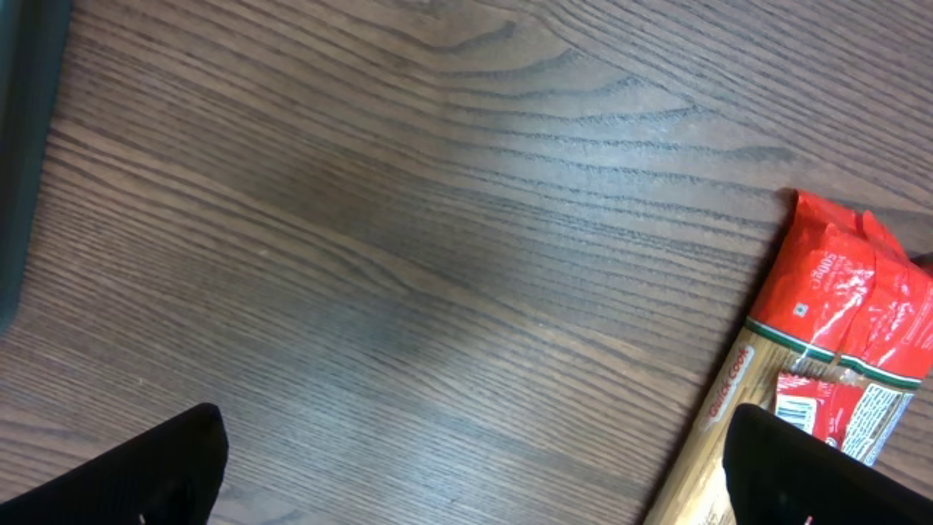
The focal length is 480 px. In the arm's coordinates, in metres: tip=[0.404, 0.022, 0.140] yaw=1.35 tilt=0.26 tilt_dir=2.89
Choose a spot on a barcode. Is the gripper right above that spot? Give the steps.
Barcode: pixel (795, 409)
Going straight down, the gripper lands at: (465, 274)
Gap right in the image ~ 0.150 m
Gap up in the image ~ -0.053 m
Image right, in the arm's axes = (cos(yaw), sin(yaw)) = (cos(1.35), sin(1.35)) = (0.219, 0.976)
Image up, in the arm's axes = (-sin(yaw), cos(yaw)) = (-0.976, 0.219)
Move = gap right * image right + gap up * image up = 0.150 * (0.219, 0.976) + (-0.053) * (-0.976, 0.219) = (0.085, 0.135) m
Target = tip + move = (0.404, 0.022) + (0.085, 0.135) = (0.489, 0.157) m
Length of the move = sqrt(0.085**2 + 0.135**2) = 0.160 m
Lined up (within 0.02 m)? 0.160 >= 0.02, so no
